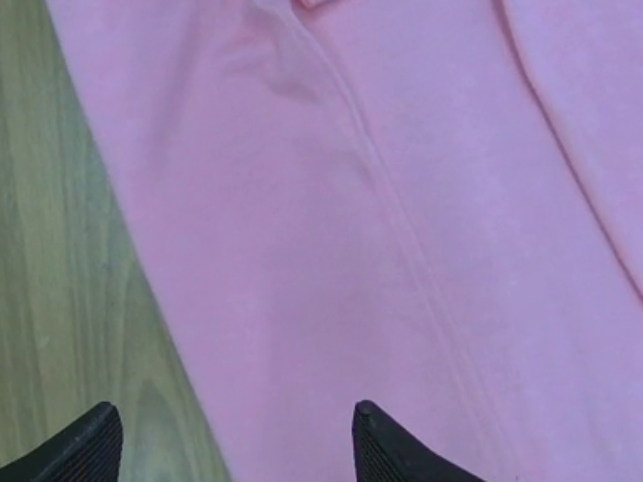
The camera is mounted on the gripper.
Q1. Left or right: which way must the jaws travel to line up with the pink cloth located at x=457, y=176?
A1. Going by the photo, right.

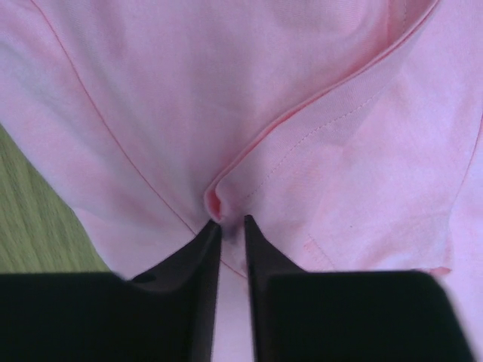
Q2. Left or right: which way must the jaws travel to line up with the pink cloth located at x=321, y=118?
A2. Going by the photo, right.

